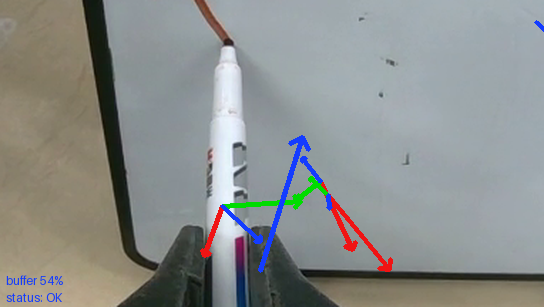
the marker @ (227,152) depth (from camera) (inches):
6
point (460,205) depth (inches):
10
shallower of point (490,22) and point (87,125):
point (490,22)
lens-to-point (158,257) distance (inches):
11
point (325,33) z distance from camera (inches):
7
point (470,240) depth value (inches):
11
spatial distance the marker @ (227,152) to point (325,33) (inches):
2
